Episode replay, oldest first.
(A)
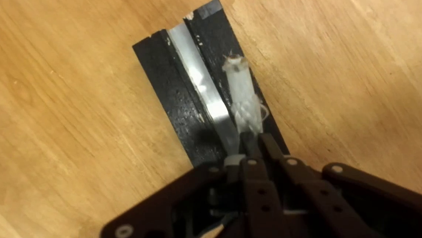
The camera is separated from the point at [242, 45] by 24.2cm.
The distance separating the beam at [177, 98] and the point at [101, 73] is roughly 9.7cm.
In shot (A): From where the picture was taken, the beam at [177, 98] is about 19.4cm away.
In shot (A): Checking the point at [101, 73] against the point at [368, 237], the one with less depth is the point at [368, 237].
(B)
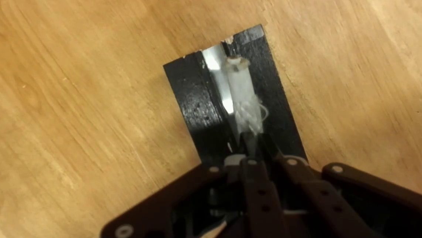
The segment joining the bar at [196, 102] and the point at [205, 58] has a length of 3.0cm.
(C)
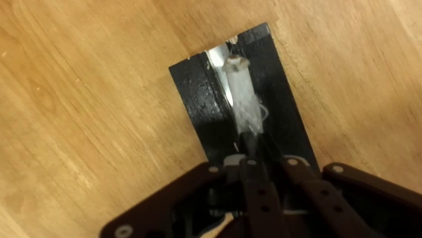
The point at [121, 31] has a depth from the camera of 22.7cm.
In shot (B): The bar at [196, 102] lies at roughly 17.9cm from the camera.
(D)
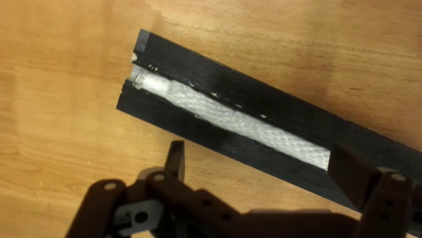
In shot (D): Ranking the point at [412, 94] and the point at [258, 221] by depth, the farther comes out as the point at [412, 94].
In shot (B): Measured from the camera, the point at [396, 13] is 22.6cm away.
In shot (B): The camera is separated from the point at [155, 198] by 10.0cm.
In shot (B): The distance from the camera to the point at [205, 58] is 17.7cm.
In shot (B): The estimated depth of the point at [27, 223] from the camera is 25.0cm.
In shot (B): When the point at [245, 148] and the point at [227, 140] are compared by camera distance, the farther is the point at [227, 140].
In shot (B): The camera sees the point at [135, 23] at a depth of 22.6cm.
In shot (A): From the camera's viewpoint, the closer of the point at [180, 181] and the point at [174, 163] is the point at [180, 181].
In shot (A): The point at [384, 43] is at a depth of 23.9cm.
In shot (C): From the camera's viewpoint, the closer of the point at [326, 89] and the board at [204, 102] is the board at [204, 102].
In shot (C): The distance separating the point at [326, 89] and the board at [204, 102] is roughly 11.6cm.
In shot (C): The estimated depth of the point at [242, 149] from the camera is 15.4cm.
